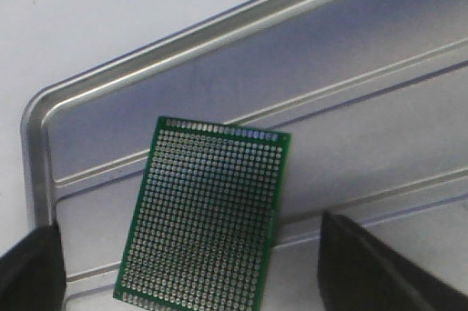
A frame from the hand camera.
the silver-grey tray @ x=351, y=59 alignment move from the tool axis ... 6.5 centimeters to the right, then 3.4 centimeters up
fingertip plane to the silver-grey tray @ x=351, y=59 ... 8.4 centimeters
